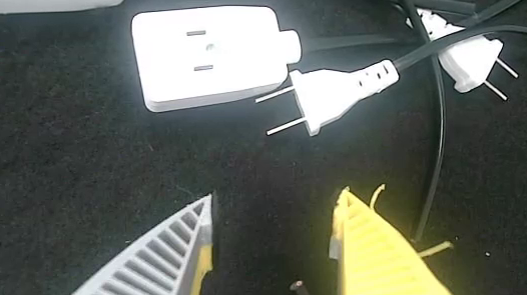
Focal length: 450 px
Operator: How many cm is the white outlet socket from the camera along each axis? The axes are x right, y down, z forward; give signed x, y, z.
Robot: (-1.9, -2.9, 15.0)
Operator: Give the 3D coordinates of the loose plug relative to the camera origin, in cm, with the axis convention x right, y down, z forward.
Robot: (2.4, -1.7, 16.4)
